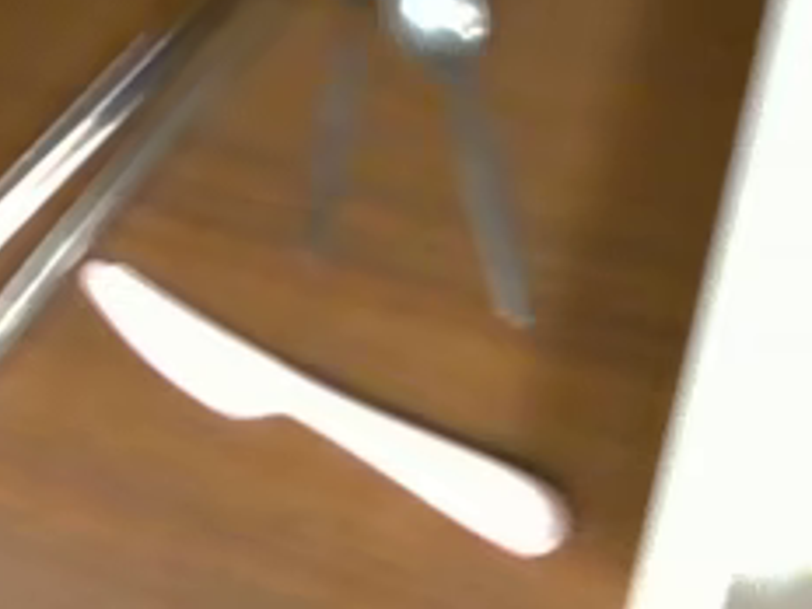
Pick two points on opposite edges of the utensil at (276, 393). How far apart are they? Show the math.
True size ≈ 17.4 cm
Edges: (93, 299), (563, 541)
Size in the image = √((563 − 93)² + (541 − 299)²) = 529 px
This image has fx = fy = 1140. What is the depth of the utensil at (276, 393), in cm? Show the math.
Depth = focal length × true size / size in the image = 1140 × 17.4 / 529 = 37.5 cm
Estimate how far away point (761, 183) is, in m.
0.337
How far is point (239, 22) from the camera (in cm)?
42.5
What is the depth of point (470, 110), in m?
0.405
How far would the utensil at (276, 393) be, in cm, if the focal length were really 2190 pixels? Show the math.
Depth = focal length × true size / size in the image = 2190 × 17.4 / 529 = 72.0 cm
